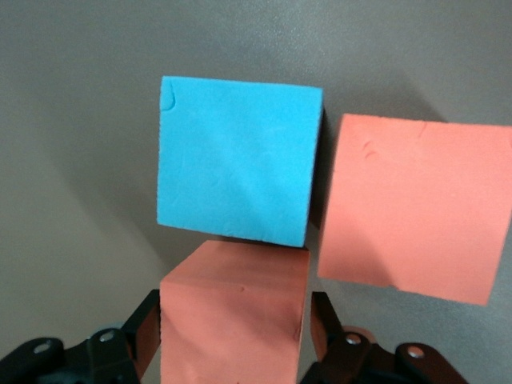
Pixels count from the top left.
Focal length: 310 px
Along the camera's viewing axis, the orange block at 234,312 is 12.6 cm out.
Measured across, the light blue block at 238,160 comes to 6.0 cm.
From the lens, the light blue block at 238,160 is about 11.6 cm away.
